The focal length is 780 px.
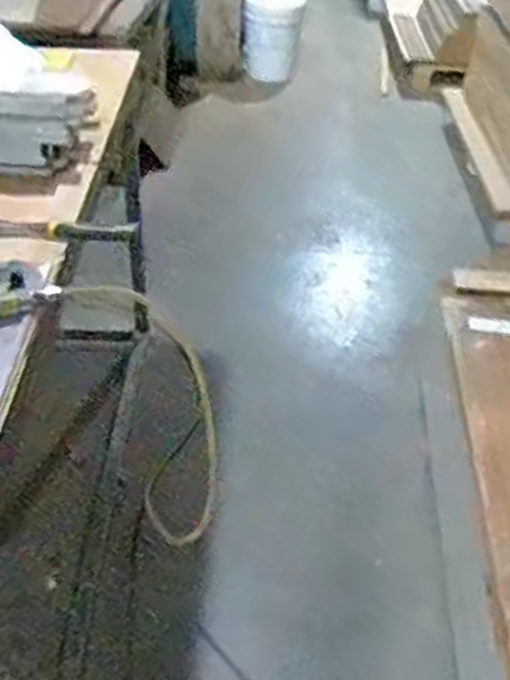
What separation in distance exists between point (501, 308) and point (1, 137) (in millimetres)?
1296

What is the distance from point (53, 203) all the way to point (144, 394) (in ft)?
3.256

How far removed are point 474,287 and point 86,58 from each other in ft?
3.651

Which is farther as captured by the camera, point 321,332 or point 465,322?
point 321,332

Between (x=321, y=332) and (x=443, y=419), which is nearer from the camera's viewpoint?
(x=443, y=419)

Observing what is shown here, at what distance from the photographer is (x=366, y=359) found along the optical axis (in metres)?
2.393

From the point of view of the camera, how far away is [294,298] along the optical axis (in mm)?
2600

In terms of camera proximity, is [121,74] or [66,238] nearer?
[66,238]

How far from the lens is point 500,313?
2.007m

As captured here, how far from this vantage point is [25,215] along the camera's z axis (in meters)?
1.371

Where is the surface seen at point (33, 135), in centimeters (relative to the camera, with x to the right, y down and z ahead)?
(-37.9, -34.9, 134.5)

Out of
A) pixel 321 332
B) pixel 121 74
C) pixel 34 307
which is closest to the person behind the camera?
pixel 34 307

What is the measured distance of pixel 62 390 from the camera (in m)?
2.162

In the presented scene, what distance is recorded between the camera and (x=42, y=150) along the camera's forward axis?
137.0cm

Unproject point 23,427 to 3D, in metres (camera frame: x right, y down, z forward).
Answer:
(-0.626, 0.236, 2.125)

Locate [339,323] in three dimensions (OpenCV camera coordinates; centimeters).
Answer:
(27.2, -5.3, 249.8)

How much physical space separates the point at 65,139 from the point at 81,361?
0.901 meters

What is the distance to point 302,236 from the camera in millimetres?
2882

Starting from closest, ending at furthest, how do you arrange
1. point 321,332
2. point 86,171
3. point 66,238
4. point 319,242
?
1. point 66,238
2. point 86,171
3. point 321,332
4. point 319,242

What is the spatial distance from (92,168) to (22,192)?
0.135 meters

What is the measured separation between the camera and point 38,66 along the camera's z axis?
1.683 metres

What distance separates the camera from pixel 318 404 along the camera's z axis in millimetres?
2336

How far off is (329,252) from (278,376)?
0.585m
